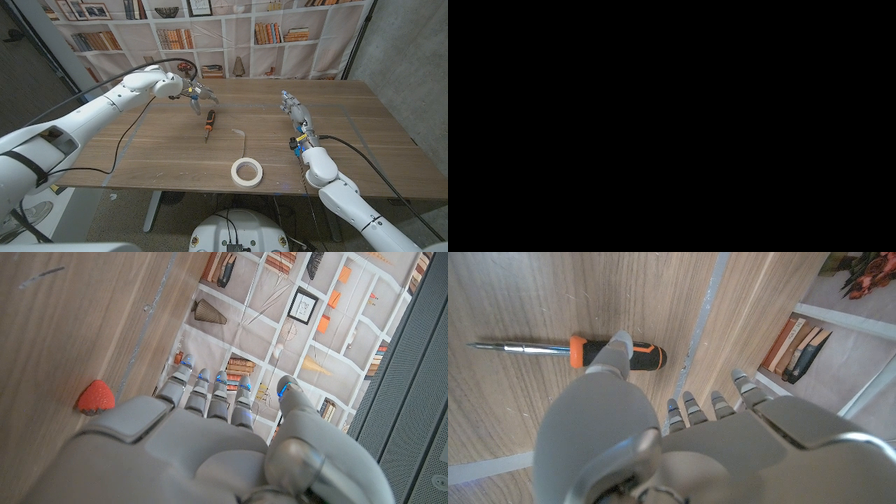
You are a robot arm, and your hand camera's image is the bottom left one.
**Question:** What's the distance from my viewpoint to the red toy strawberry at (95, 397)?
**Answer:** Close to 216mm.

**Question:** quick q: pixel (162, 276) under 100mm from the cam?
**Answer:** no

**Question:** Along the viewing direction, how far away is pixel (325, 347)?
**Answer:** 655mm or so.

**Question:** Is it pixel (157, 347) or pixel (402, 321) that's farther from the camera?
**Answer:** Pixel (402, 321), by depth.

